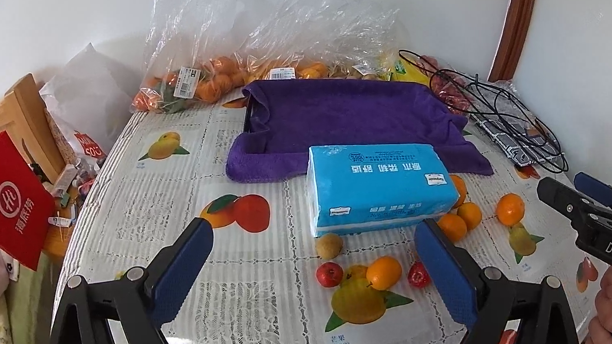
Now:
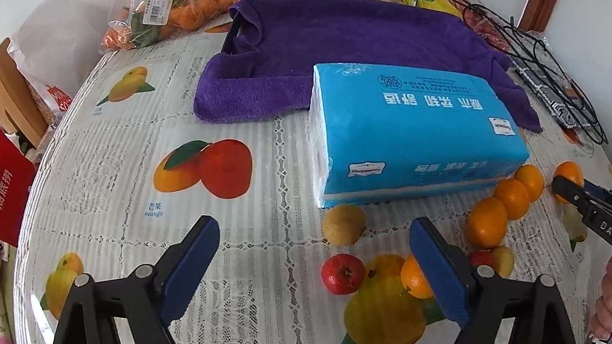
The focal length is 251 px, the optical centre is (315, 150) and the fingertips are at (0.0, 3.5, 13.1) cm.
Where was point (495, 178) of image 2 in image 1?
[435, 214]
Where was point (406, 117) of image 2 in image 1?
[364, 180]
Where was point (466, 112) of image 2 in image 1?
[407, 173]
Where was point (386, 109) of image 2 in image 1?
[352, 176]
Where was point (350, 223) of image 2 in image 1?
[332, 244]
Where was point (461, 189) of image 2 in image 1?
[412, 223]
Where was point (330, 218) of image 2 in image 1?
[320, 241]
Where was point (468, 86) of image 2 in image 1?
[413, 154]
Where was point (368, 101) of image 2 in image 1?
[342, 172]
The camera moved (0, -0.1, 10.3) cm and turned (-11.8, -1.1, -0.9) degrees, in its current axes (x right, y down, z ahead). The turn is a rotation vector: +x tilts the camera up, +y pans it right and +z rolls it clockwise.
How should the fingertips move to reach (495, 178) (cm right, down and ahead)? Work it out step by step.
Same point in image 1: (435, 214)
Lens distortion: too large to triangulate
Estimated depth ≈ 15.9 cm
Right of the camera ≈ 14.2 cm
Down from the camera ≈ 2.2 cm
From the fingertips = (right, down, depth) - fingertips = (14.2, 2.2, 15.9) - (0.0, 3.5, 13.1) = (14.2, -1.3, 2.8) cm
Between the fingers? no
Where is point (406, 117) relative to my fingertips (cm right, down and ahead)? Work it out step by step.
Same point in image 1: (364, 180)
Lens distortion: too large to triangulate
Estimated depth ≈ 13.6 cm
Right of the camera ≈ 5.2 cm
Down from the camera ≈ -1.9 cm
From the fingertips = (right, down, depth) - fingertips = (5.2, -1.9, 13.6) - (0.0, 3.5, 13.1) = (5.2, -5.4, 0.5) cm
Between the fingers? no
